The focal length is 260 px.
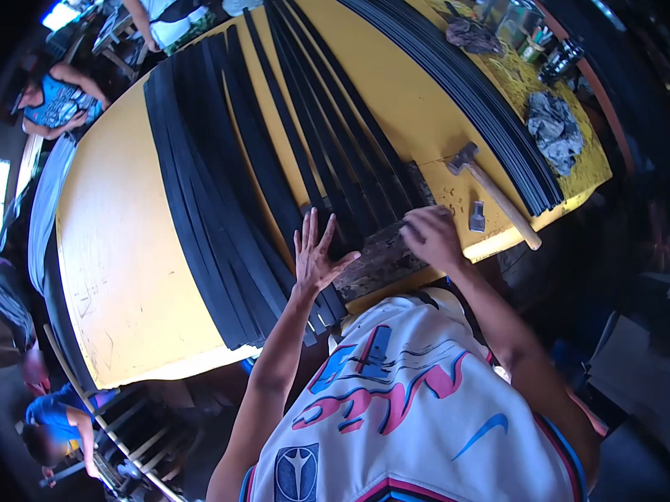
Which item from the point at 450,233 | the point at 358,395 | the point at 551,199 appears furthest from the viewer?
the point at 551,199

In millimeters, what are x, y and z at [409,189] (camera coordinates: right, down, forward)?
(166, -141, 555)

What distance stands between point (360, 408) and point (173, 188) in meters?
0.717

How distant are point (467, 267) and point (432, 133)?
372 millimetres

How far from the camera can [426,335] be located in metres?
0.376

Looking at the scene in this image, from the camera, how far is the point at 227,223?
0.592m

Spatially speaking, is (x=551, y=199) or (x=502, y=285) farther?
(x=502, y=285)

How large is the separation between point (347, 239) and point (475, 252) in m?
0.325

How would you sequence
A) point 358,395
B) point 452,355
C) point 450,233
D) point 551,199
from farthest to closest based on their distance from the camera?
point 551,199
point 450,233
point 452,355
point 358,395

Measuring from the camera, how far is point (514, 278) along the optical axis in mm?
1242

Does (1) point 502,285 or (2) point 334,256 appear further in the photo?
(1) point 502,285

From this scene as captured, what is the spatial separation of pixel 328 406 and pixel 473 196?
57.9 cm

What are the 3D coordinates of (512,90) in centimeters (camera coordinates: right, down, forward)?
(55.5, -53.6, 56.3)

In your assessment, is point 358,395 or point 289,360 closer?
point 358,395

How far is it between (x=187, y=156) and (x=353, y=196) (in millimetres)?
489

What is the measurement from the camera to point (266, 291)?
1.924 ft

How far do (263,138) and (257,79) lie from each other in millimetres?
230

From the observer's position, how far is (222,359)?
654mm

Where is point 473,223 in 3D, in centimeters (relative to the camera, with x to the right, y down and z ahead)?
(33.7, -7.1, 56.2)

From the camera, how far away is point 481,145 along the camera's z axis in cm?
56.8

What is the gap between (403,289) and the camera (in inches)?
24.29

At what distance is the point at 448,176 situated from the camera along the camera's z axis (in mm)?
582

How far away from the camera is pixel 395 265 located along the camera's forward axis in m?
0.583
